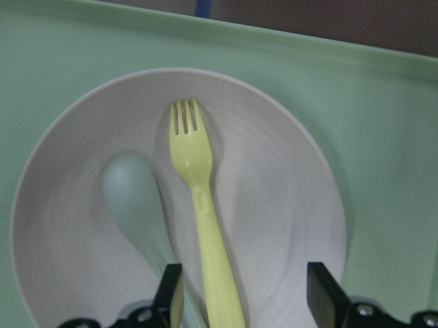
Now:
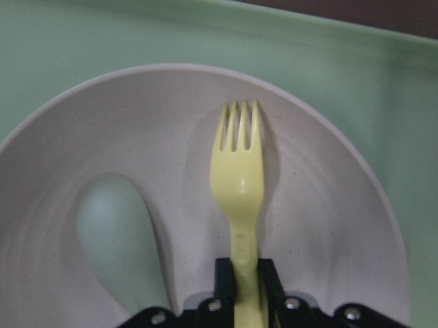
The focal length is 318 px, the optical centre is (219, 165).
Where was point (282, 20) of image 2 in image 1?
[253, 32]
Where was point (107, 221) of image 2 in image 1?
[124, 185]
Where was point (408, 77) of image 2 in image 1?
[351, 72]
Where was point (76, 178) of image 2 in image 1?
[100, 154]
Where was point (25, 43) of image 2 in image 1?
[62, 53]
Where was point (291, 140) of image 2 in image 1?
[260, 121]
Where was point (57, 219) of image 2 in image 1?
[87, 184]
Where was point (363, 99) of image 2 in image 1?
[316, 90]
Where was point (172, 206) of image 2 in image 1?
[173, 173]
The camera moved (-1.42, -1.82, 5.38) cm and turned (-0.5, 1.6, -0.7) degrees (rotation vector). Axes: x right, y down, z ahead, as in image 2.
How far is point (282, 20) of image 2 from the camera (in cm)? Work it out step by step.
Same point in image 1: (253, 32)
Lens distortion: small
Without the rotation = (253, 32) rotated by (0.5, -1.6, 0.7) degrees = (246, 29)
Parallax in x = 246 - 282 = -36 px
Pixels from centre = 246 - 219 = 27 px
Depth = (focal length * move right - pixels from centre * move ahead) / parallax = (318 * (-1.42) - 27 * 5.38) / (-36) = (-451.56 - 145.26) / (-36) = -596.82 / (-36) = 16.6 cm
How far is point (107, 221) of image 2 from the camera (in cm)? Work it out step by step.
Same point in image 1: (124, 185)
Lens distortion: small
Without the rotation = (124, 185) rotated by (0.5, -1.6, 0.7) degrees = (114, 181)
Parallax in y = 181 - 221 = -40 px
Pixels from centre = 181 - 165 = 16 px
Depth = (focal length * move down - pixels from centre * move ahead) / parallax = (318 * (-1.82) - 16 * 5.38) / (-40) = (-578.76 - 86.08) / (-40) = -664.84 / (-40) = 16.6 cm
